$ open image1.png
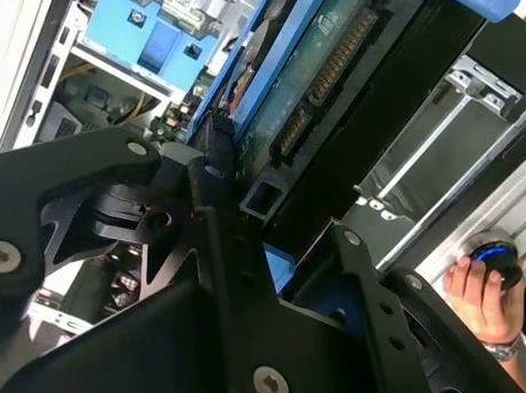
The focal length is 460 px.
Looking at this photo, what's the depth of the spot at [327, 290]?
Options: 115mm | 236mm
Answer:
115mm
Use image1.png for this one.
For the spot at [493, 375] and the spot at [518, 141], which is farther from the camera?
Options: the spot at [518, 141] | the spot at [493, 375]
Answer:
the spot at [518, 141]
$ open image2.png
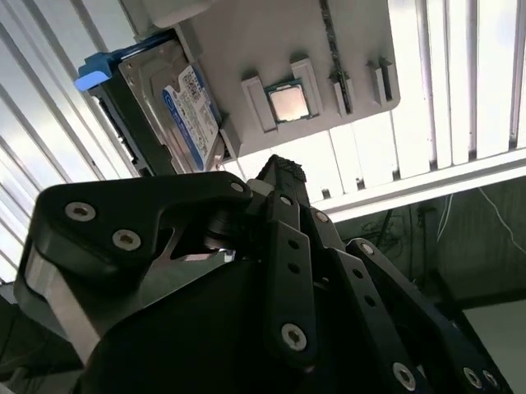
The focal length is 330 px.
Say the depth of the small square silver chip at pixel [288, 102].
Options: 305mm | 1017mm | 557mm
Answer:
305mm
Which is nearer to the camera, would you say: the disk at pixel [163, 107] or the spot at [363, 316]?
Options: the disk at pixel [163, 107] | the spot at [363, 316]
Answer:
the spot at [363, 316]
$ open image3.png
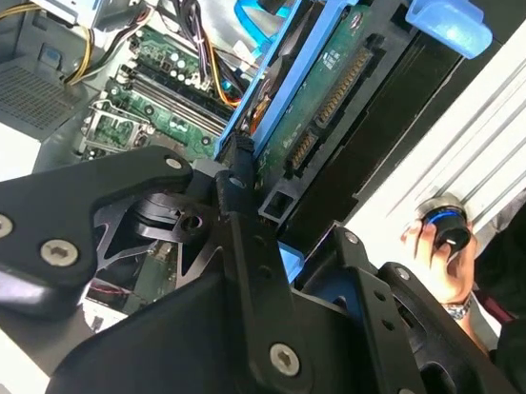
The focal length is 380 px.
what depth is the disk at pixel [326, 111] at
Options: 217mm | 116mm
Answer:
116mm
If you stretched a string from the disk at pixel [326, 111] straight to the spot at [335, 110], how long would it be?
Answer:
3mm
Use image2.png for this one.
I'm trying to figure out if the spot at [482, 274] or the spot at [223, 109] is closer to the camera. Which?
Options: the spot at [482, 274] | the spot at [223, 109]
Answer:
the spot at [223, 109]
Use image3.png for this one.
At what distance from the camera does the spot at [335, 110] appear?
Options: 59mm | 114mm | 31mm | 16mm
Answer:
114mm
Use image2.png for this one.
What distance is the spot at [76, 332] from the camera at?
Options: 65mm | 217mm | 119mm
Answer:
65mm
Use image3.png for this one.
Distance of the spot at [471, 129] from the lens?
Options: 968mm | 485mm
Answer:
485mm
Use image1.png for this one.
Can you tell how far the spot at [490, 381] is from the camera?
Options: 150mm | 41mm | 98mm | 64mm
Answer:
98mm
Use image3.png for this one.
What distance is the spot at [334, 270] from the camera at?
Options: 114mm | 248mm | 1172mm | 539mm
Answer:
114mm
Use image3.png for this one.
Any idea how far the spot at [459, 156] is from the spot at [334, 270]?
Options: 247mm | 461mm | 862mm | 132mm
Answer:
461mm
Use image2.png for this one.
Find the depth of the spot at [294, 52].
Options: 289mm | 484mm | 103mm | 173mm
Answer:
289mm
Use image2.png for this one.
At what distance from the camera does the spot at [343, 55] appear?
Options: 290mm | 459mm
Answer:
290mm
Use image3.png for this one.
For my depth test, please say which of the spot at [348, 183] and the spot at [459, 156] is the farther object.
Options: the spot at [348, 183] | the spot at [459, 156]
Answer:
the spot at [459, 156]
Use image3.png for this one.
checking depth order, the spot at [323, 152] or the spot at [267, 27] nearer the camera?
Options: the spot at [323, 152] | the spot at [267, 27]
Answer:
the spot at [323, 152]
